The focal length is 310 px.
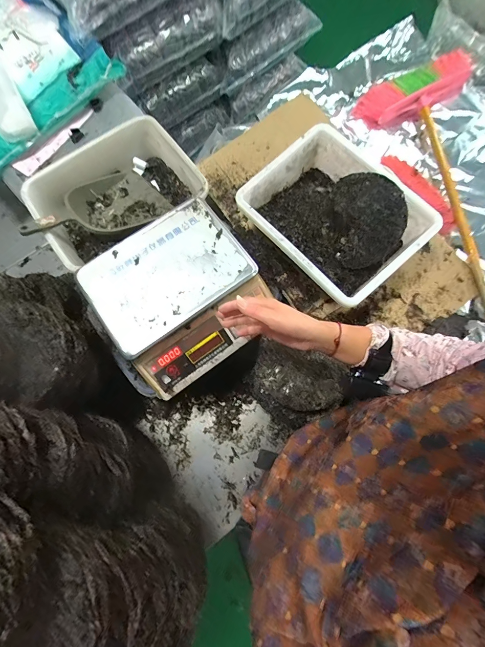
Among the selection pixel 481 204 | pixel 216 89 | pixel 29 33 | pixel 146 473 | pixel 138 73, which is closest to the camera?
pixel 146 473

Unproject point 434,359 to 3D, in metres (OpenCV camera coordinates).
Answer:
(0.268, 0.051, 0.432)

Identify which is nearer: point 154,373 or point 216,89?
point 154,373

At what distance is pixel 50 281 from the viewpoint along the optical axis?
0.819 metres

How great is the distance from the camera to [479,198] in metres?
0.814

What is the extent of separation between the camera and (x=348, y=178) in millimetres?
700

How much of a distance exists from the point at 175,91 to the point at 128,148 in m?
0.542

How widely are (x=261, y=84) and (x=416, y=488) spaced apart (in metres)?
1.693

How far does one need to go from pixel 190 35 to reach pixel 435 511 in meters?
1.423

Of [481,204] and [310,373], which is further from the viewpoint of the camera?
[481,204]

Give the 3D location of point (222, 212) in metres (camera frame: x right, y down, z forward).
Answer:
(-0.054, -0.296, 0.821)

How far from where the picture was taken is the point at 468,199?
804 millimetres

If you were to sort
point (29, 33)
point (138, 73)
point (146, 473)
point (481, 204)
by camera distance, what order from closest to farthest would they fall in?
point (146, 473) < point (481, 204) < point (29, 33) < point (138, 73)

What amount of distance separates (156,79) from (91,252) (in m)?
0.780

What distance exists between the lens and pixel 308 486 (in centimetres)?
33.0

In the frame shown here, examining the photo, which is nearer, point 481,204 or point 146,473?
point 146,473

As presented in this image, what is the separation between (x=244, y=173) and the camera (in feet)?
2.693

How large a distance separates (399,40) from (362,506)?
3.499 feet

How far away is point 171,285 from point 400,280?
53.9 cm

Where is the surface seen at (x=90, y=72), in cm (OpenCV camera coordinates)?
(-42.9, -70.5, 86.9)

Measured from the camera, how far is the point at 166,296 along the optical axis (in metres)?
0.627

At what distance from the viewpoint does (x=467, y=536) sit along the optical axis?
0.604ft

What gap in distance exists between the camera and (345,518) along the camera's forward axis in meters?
0.271
